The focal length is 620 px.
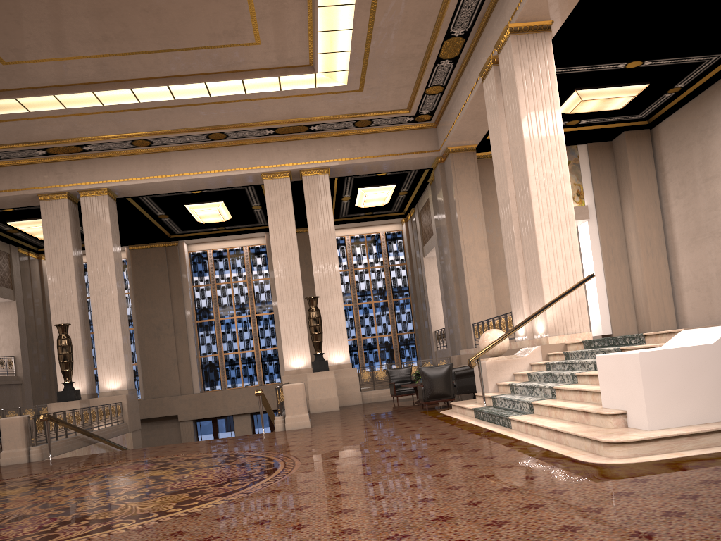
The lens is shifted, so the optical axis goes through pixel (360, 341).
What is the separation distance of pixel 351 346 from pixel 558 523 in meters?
20.5

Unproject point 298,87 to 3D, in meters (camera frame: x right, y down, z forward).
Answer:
(-1.38, -5.67, 13.86)

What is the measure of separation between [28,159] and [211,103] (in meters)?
5.43

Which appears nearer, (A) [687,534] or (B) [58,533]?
(A) [687,534]

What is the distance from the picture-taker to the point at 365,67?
13.3 m

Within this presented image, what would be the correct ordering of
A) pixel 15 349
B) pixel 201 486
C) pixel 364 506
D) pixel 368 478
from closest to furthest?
pixel 364 506 → pixel 368 478 → pixel 201 486 → pixel 15 349

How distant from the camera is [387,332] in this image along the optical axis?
23.9m

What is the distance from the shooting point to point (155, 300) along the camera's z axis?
22.7 meters

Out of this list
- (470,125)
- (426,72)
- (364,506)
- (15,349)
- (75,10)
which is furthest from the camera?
(15,349)

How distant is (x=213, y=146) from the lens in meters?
16.3

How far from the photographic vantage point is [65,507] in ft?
18.9

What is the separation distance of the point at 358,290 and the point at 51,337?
37.3 feet

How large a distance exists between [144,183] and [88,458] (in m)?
8.63

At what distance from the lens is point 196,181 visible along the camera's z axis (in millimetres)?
16445

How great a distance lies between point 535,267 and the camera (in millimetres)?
10450

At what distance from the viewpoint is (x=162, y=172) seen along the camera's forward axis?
16.1 metres

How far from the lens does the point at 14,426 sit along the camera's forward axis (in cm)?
1066

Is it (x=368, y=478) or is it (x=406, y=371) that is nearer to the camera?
(x=368, y=478)

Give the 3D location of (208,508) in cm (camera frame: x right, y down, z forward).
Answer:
(-121, 132, 494)

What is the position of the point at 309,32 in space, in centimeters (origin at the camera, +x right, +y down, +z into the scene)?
(-98, -592, 1187)

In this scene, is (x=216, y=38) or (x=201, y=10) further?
(x=216, y=38)

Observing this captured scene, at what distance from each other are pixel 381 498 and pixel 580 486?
138 cm

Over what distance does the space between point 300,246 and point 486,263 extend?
915 cm
